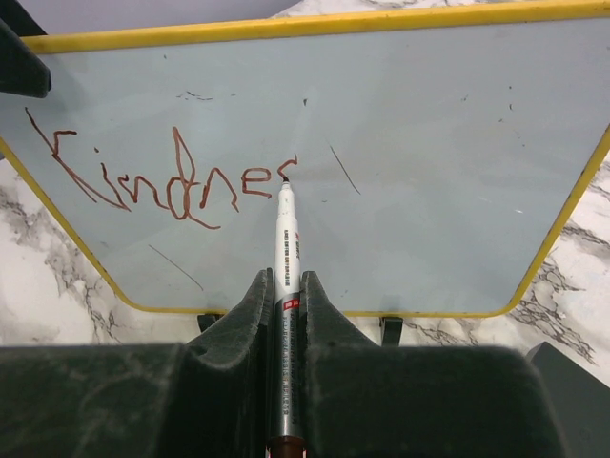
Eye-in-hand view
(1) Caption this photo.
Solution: Gripper writing on a whiteboard
(2) How far do you reckon the white marker at (x=283, y=239) is from pixel (x=417, y=31)? [mm]
Solution: About 92 mm
(3) Is the camera more than 70 mm away from the white marker at (x=283, y=239)? Yes or no?
Solution: Yes
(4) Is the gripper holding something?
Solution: Yes, it is holding a white marker.
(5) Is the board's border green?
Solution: No, the board's border is yellow.
(6) What's the distance from my viewpoint to pixel (x=152, y=259)? [mm]
Solution: About 252 mm
